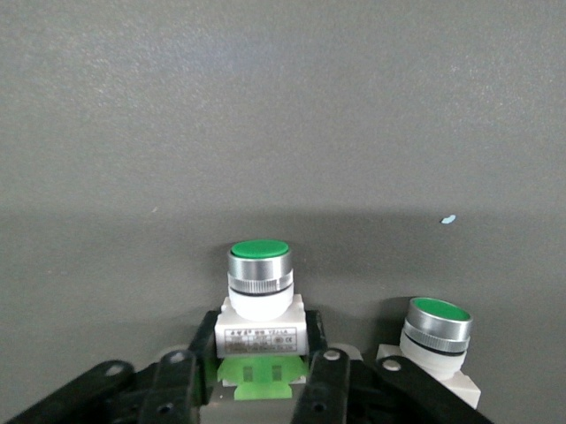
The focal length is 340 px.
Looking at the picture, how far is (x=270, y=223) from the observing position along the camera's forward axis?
0.517 ft

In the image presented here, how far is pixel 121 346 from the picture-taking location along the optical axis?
0.165 metres

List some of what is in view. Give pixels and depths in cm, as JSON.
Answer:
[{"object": "green-capped button", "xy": [258, 297], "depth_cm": 13.7}]

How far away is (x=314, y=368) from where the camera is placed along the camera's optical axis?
110mm

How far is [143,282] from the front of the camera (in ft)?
0.525

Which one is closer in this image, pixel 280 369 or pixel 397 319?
pixel 280 369

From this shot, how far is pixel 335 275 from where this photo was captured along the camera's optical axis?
0.164 meters

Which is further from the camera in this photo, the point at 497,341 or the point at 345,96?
the point at 497,341

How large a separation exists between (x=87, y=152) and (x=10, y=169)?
34 millimetres

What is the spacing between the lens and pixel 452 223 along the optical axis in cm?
16.2

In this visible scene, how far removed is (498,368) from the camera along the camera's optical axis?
17.7 cm

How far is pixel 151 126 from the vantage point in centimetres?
14.8

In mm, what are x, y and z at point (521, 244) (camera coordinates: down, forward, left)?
(14, 165, -115)

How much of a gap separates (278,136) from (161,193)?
2.29 inches

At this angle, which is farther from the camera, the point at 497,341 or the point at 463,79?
the point at 497,341

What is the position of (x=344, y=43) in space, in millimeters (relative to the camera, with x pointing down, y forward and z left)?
(-73, 145, -25)

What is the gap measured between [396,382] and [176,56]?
0.147 m

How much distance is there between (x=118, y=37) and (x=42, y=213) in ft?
0.275
